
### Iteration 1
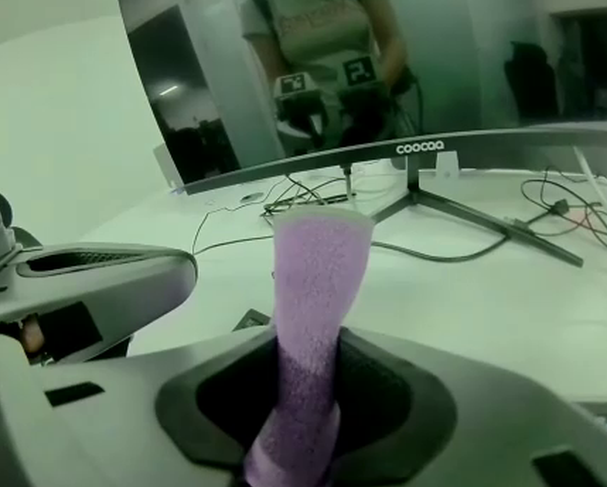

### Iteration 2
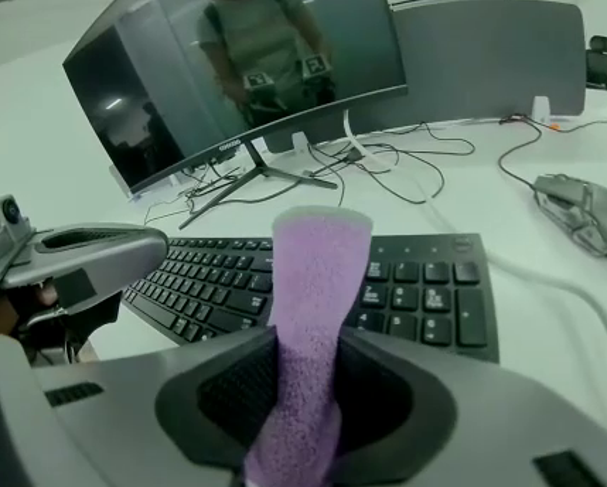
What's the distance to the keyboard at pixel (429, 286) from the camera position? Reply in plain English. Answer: 11.8 cm, roughly.
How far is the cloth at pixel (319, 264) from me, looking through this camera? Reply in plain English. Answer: The depth is 10.2 cm.
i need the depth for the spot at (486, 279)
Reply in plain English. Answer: About 10.6 cm from the camera.
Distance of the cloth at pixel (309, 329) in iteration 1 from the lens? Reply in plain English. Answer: About 9.6 cm.
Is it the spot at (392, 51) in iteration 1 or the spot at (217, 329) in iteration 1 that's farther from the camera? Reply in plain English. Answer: The spot at (217, 329) in iteration 1, I'd say.
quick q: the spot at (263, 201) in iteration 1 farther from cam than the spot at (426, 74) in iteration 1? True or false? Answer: True
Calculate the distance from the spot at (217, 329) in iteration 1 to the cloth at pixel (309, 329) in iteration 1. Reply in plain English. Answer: Around 14.9 cm, point to point.
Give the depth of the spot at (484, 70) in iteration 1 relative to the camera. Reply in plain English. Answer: It's 11.0 cm away.
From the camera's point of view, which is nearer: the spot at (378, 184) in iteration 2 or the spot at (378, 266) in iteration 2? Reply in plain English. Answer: The spot at (378, 266) in iteration 2.
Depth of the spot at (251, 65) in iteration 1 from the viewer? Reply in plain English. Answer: Estimated at 16.5 cm.
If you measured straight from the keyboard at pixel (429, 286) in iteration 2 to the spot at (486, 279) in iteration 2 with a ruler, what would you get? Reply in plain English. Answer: My estimate is 3.7 cm.
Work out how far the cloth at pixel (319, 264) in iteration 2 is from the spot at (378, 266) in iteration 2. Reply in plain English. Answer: Roughly 6.1 cm.
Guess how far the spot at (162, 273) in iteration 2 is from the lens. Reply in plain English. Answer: 24.7 cm from the camera.
